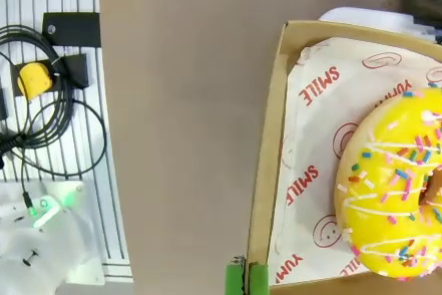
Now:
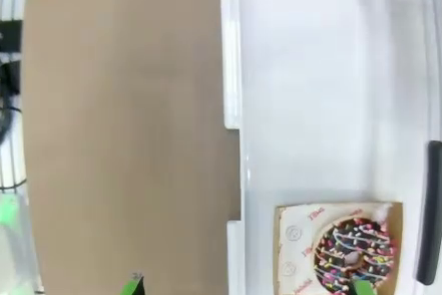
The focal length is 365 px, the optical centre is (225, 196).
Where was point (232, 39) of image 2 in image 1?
hidden
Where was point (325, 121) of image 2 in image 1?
hidden
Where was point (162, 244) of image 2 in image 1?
[244, 236]
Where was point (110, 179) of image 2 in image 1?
[200, 185]
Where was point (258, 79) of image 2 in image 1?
hidden
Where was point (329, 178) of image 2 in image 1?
hidden
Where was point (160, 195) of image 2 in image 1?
[245, 198]
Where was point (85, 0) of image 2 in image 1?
[170, 19]
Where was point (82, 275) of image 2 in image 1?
[170, 262]
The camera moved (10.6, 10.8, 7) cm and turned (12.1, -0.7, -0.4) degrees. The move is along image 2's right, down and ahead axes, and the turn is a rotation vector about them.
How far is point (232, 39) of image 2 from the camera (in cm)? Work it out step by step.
In image 1: hidden, so can't triangulate
Depth by eye: about 34.6 cm
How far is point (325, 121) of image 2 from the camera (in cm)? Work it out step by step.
In image 1: hidden, so can't triangulate
Depth by eye: about 37.8 cm
